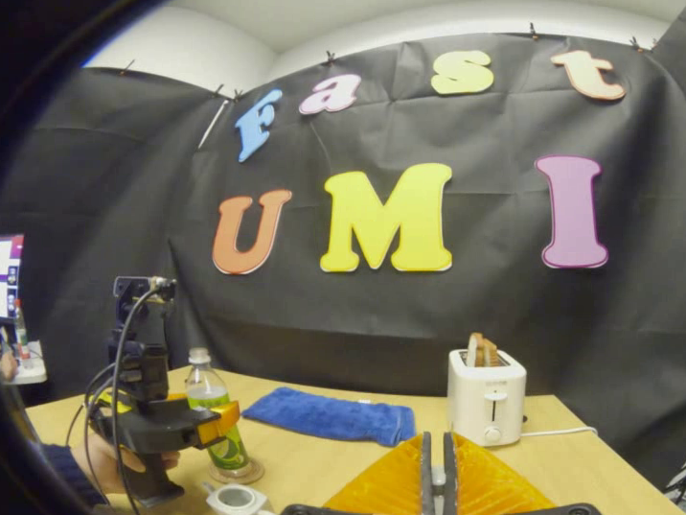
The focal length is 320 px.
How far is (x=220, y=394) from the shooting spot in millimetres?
351

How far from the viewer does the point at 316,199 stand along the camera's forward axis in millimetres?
863

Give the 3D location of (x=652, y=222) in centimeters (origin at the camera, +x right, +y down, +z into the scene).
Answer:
(57.3, -12.4, 39.0)

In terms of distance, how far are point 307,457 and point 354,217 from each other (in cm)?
60.8

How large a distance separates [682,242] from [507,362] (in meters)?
0.466

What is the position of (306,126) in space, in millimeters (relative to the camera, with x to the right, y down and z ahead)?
(-146, -486, 949)

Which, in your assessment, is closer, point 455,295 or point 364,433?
point 364,433

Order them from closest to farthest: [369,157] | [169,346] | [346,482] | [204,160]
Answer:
[346,482] → [369,157] → [169,346] → [204,160]

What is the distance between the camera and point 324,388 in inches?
30.22

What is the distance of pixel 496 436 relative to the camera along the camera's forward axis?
37.0cm

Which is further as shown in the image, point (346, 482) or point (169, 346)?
point (169, 346)

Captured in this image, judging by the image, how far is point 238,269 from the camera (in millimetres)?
952

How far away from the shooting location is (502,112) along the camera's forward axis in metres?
0.634

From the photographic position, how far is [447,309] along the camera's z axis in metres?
0.633

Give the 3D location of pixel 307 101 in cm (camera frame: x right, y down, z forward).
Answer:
(-16.6, -62.6, 98.8)

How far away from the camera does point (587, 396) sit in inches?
17.70

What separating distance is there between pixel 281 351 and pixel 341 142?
67.6cm

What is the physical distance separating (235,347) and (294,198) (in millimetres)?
536

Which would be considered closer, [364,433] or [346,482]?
[346,482]

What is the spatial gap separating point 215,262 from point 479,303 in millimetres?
830

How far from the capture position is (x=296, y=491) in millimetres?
315

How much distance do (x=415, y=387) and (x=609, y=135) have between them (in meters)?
0.803

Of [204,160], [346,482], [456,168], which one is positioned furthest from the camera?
[204,160]
